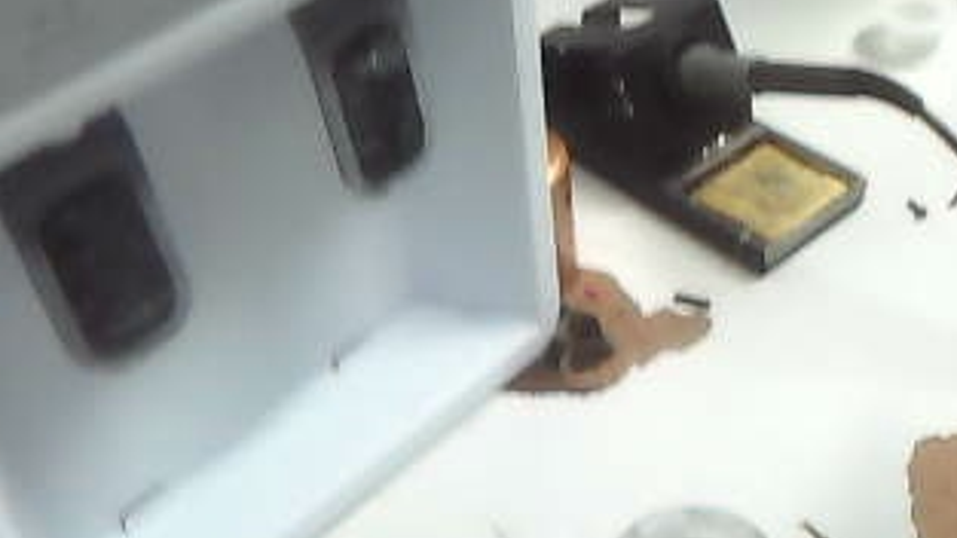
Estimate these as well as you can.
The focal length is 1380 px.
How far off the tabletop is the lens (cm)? 39.1
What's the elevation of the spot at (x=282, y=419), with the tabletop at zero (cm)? 1.9
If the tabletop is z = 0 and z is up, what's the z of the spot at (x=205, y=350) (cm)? 6.7
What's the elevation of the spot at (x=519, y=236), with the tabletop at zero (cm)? 6.1
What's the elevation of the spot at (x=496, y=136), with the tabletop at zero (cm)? 10.6
